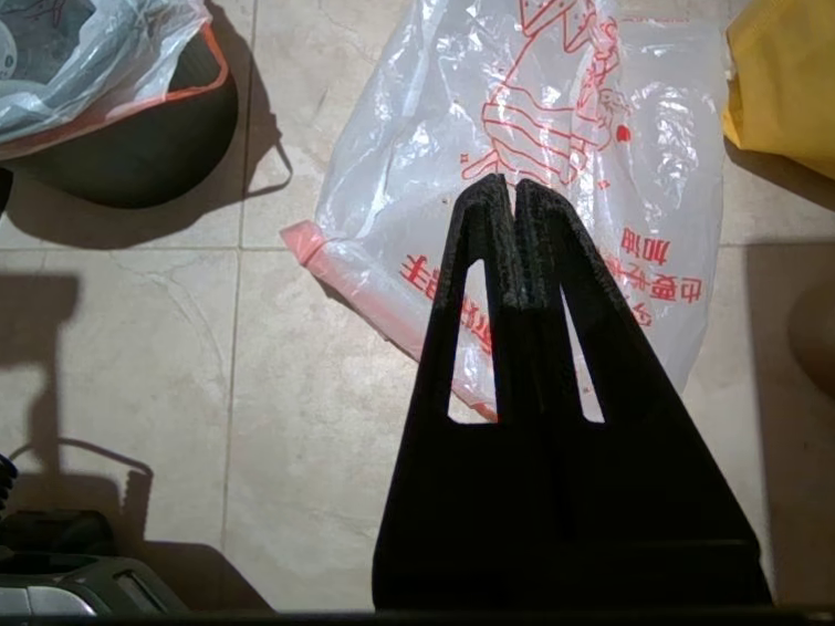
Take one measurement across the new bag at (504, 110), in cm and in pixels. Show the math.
True size ~ 32.7 cm
Edges: (387, 45), (719, 230)
Apparent size = sqrt((719 - 387)**2 + (230 - 45)**2) = 380 px
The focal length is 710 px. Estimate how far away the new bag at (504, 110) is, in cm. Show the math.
Distance = focal length * true size / apparent size = 710 * 32.7 / 380 = 61.1 cm
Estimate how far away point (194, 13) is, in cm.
47.7
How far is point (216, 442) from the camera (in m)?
0.64
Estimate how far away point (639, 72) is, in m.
0.61
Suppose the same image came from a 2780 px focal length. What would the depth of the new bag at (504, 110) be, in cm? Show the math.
Distance = focal length * true size / apparent size = 2780 * 32.7 / 380 = 239.2 cm
